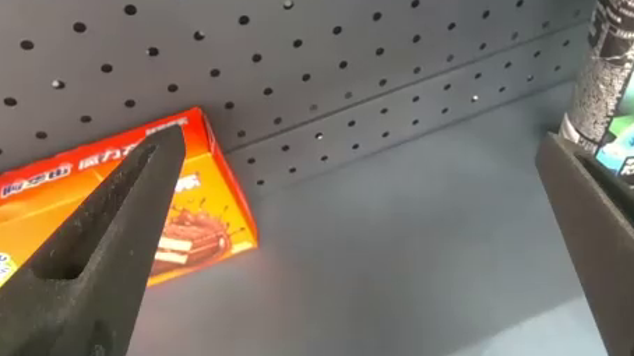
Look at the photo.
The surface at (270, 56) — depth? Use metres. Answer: 0.253 metres or so.
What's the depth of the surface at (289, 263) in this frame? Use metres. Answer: The surface at (289, 263) sits about 0.299 metres away.
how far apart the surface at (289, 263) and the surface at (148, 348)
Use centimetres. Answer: I get 9.9 centimetres.
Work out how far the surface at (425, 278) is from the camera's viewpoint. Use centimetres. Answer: 28.2 centimetres.
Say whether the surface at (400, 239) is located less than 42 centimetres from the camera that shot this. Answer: yes
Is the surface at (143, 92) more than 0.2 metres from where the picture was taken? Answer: yes
